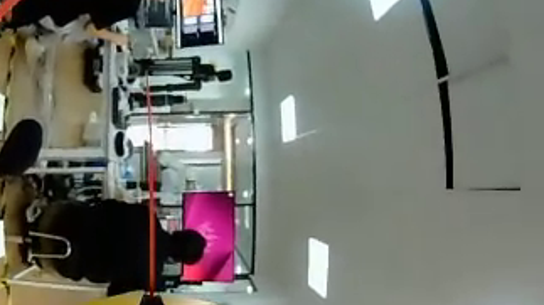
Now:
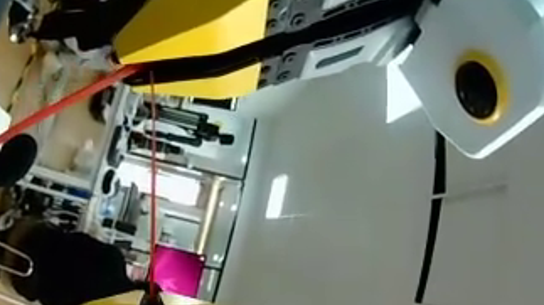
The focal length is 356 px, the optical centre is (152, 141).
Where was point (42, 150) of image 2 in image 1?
[50, 133]
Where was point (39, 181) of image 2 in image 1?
[55, 163]
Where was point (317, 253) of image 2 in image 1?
[341, 164]
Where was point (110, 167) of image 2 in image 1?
[118, 130]
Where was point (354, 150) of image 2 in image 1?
[351, 55]
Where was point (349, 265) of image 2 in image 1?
[374, 167]
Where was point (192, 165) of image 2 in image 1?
[199, 110]
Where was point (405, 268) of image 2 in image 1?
[428, 158]
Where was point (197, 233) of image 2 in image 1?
[222, 174]
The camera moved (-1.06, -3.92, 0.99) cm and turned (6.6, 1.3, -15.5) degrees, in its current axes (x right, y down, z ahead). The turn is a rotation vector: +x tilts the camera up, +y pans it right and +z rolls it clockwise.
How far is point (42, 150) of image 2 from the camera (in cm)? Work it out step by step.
Same point in image 1: (50, 133)
Lens distortion: small
Without the rotation = (50, 133) rotated by (-6.6, -1.3, 15.5) degrees = (42, 145)
Parallax in y = 145 - 150 = -5 px, too small to triangulate
Depth: about 307.3 cm
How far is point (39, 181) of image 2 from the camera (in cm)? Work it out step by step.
Same point in image 1: (55, 163)
Lens distortion: small
Without the rotation = (55, 163) rotated by (-6.6, -1.3, 15.5) degrees = (37, 176)
Parallax in y = 176 - 181 = -5 px, too small to triangulate
Depth: about 273.5 cm
